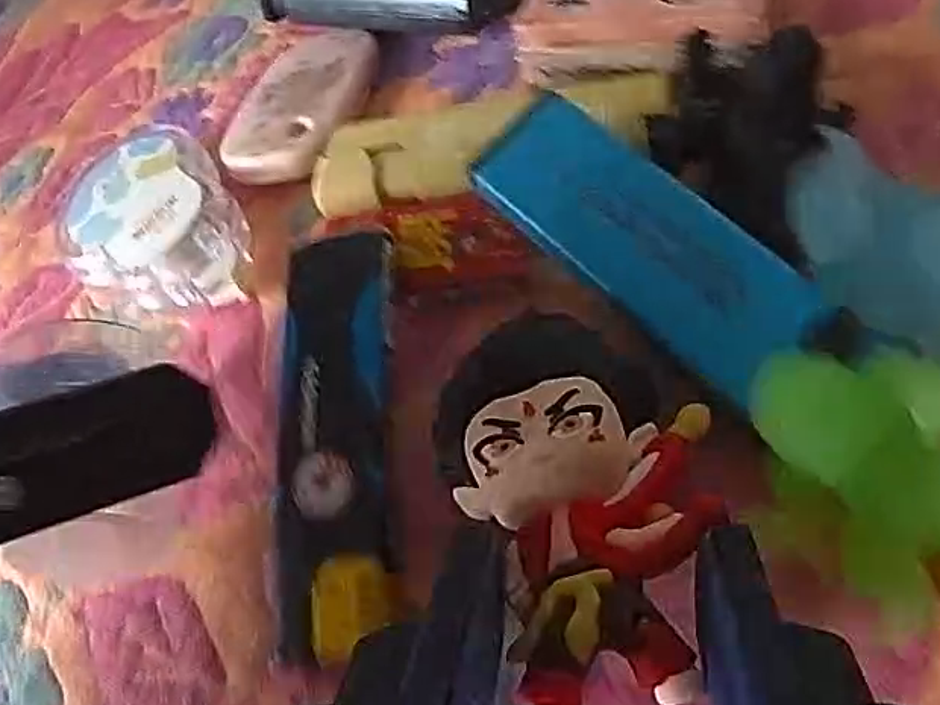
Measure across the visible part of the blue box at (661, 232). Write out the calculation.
Real size ≈ 2.3 cm
Edge pixels: (609, 296), (693, 193)
Size in the image = √((693 − 609)² + (296 − 193)²) = 133 px
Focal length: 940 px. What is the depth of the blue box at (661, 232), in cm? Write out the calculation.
Depth = focal length × real size ÷ size in the image = 940 × 2.3 ÷ 133 = 16.3 cm
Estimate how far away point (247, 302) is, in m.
0.20
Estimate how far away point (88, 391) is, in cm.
12.5
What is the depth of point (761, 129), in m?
0.17
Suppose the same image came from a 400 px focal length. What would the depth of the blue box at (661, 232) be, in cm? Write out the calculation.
Depth = focal length × real size ÷ size in the image = 400 × 2.3 ÷ 133 = 6.9 cm
